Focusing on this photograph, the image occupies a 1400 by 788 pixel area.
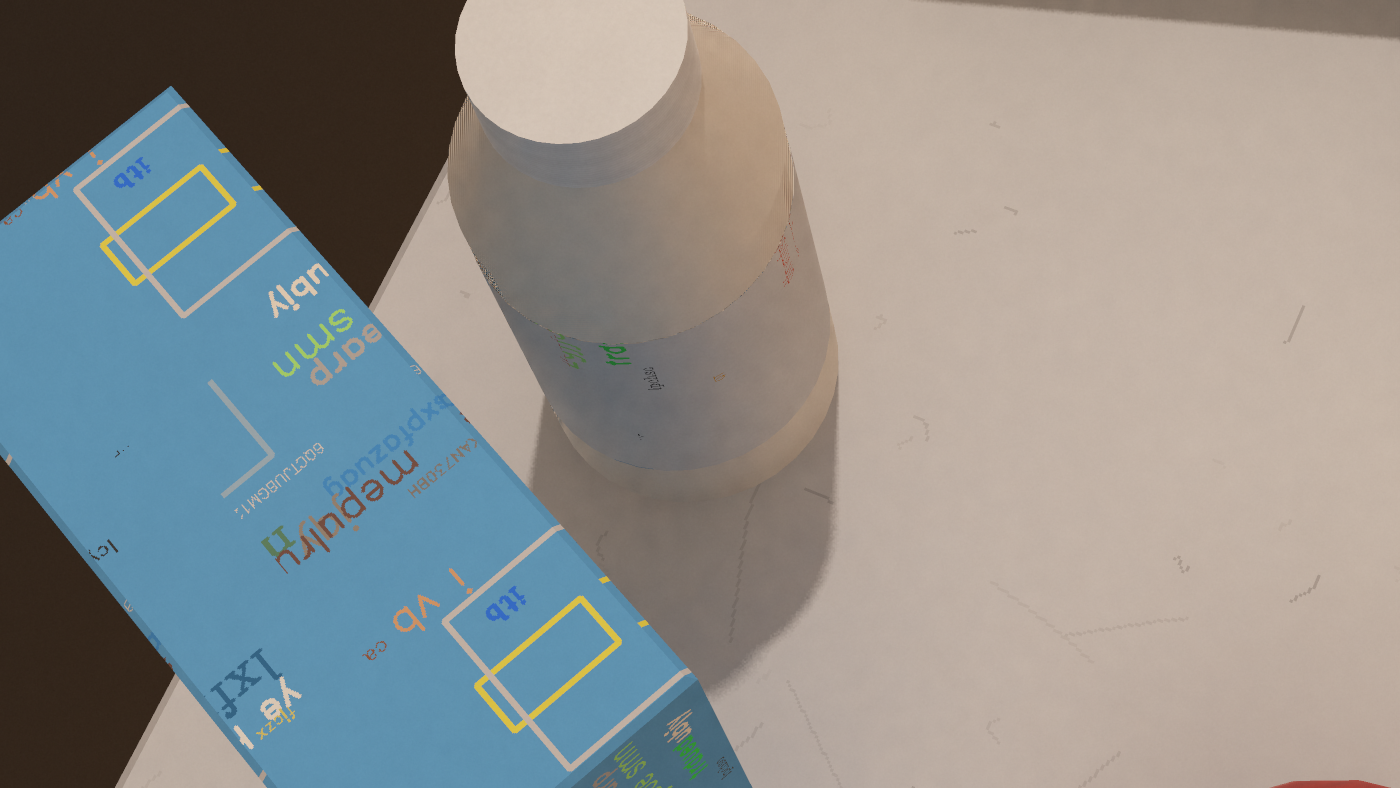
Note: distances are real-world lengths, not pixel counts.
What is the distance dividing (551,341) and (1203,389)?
11.2 centimetres

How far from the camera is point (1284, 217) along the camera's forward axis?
0.48 meters

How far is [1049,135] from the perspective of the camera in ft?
1.61

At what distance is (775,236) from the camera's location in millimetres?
414

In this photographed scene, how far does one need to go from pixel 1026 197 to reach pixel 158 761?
16.5 centimetres

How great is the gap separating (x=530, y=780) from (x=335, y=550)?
1.19 inches

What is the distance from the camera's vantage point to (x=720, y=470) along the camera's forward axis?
0.47 m

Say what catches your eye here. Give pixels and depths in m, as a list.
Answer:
- bottle [644,238]: 0.396 m

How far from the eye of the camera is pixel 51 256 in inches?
11.92

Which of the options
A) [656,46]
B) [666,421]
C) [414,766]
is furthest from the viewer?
[666,421]

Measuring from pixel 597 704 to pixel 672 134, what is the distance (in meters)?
0.12

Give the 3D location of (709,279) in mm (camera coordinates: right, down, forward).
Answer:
(1, -15, 404)

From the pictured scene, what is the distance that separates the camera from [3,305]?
11.87 inches

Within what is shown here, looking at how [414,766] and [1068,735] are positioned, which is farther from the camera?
[1068,735]

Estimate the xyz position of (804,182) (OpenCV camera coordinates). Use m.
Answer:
(0.017, -0.035, 0.494)

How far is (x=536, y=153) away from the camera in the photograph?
14.96 inches

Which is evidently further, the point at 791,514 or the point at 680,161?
the point at 791,514

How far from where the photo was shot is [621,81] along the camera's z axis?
0.38 metres
